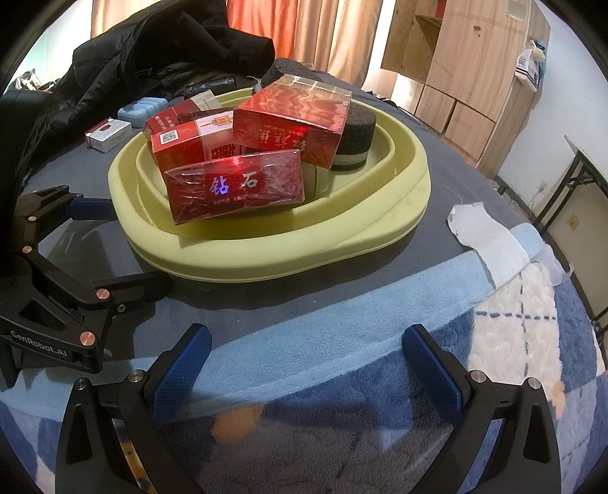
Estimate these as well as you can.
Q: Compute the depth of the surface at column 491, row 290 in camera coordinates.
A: Approximately 119 mm.
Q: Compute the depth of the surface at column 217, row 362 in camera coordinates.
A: Approximately 99 mm.
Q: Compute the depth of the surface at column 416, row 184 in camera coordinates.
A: Approximately 139 mm.
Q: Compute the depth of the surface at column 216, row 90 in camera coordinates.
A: Approximately 269 mm.
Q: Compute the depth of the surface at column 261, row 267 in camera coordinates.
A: Approximately 102 mm.
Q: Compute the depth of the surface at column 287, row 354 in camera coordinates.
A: Approximately 103 mm.
